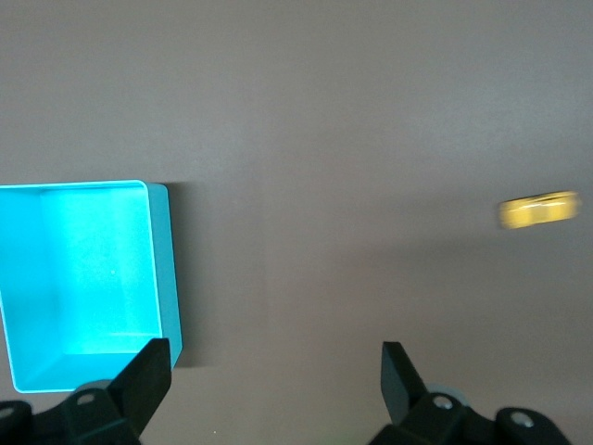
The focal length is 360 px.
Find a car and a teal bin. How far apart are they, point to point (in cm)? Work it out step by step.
Car: pixel (539, 210), depth ≈ 59.1 cm
Teal bin: pixel (165, 269), depth ≈ 57.9 cm
Difference in the image plane ≈ 62.3 cm
Depth difference = 59.1 - 57.9 = 1.2 cm
Total distance = sqrt(difference in the image plane^2 + depth difference^2) = sqrt(62.3^2 + 1.2^2) = 62.3 cm
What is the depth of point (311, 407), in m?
0.66
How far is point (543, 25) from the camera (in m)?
0.56
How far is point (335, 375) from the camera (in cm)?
65.2
